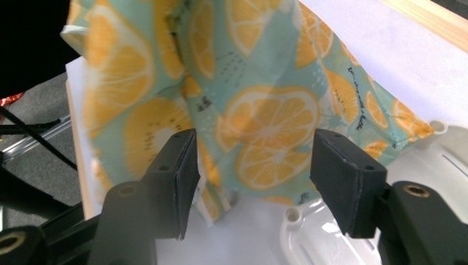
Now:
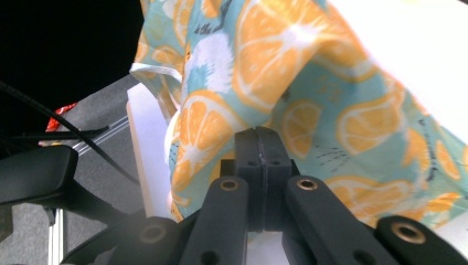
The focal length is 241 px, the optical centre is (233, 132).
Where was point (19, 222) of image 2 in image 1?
out of view
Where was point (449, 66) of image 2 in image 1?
[386, 37]
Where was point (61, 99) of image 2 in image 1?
[0, 89]
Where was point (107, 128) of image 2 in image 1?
[58, 122]
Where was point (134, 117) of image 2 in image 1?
[73, 96]
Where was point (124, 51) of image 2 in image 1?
hidden
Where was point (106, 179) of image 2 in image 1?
[57, 176]
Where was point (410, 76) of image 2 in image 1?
[352, 46]
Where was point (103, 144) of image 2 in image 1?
[53, 139]
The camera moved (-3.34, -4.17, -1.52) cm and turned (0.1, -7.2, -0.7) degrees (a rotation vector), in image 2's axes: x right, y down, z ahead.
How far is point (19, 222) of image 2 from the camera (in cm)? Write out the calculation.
Same point in image 1: out of view, so can't triangulate
Depth by eye ≈ 130.9 cm
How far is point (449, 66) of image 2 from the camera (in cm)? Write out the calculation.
Same point in image 1: (386, 37)
Lens distortion: small
With the camera's turn undone = (386, 37) rotated by (-0.1, 7.2, 0.7) degrees = (434, 31)
Disparity in y = 31 − 66 = -35 px
Pixels from centre = 31 − 132 = -101 px
Depth = (focal length × move down − pixels from centre × move ahead) ÷ disparity = (241 × (-4.17) − (-101) × (-1.52)) ÷ (-35) = (-1004.97 − 153.52) ÷ (-35) = -1158.49 ÷ (-35) = 33.1 cm
